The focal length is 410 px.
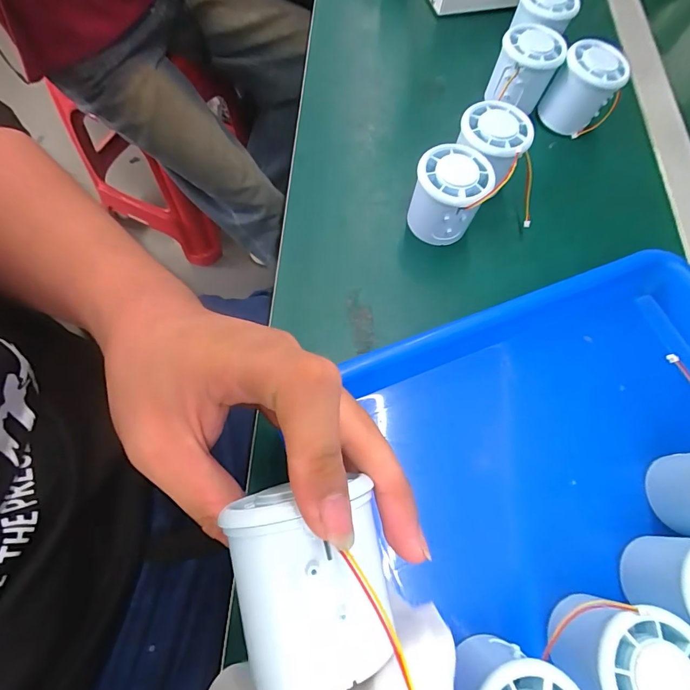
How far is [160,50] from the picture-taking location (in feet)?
2.31

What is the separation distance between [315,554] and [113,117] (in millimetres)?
809

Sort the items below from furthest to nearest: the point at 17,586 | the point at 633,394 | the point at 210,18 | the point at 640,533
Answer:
the point at 210,18
the point at 633,394
the point at 640,533
the point at 17,586

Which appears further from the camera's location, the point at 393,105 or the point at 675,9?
the point at 675,9

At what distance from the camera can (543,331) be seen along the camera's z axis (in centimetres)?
30.1

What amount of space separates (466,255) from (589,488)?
19.6cm

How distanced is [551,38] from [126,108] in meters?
0.63

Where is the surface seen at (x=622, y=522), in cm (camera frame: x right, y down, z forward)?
(18.1, 11.5, 26.8)

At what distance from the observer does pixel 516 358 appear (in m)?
0.29

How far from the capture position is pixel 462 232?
0.35 meters

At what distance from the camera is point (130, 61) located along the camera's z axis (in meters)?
0.64

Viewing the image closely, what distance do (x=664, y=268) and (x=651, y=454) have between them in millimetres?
146

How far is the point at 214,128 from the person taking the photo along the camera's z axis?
2.488 ft

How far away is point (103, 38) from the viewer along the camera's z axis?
659 millimetres

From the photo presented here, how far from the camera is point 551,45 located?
1.224 ft

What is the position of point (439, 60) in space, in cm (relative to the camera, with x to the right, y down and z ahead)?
(10.3, -30.9, 44.7)

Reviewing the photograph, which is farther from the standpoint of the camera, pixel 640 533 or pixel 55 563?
pixel 640 533

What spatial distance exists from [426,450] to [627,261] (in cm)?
21.8

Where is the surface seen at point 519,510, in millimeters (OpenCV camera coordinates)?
(115, 109, 271)

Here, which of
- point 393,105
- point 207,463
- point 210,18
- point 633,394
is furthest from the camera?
point 210,18

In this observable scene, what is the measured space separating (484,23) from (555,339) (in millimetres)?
392

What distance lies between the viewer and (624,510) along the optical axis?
272 mm

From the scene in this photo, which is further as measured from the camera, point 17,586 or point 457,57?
point 457,57
